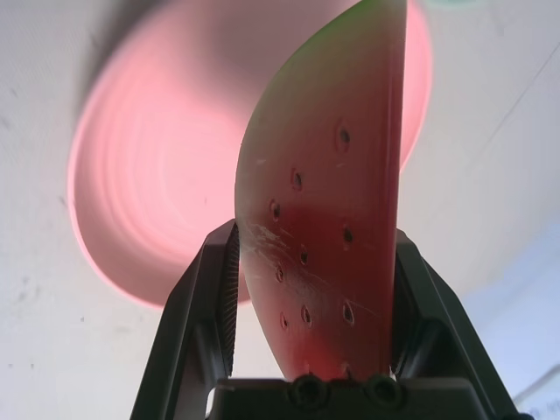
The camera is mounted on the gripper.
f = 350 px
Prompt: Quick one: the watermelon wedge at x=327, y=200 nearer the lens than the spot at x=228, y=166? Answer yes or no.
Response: Yes

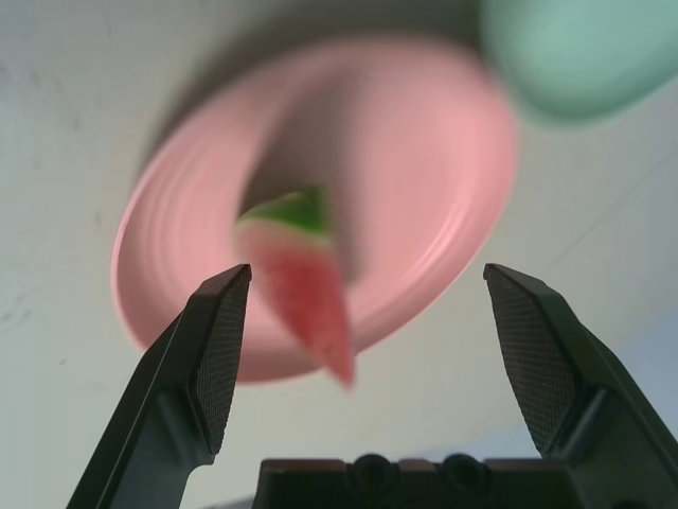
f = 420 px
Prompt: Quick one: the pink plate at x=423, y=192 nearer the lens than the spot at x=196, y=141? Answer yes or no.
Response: No

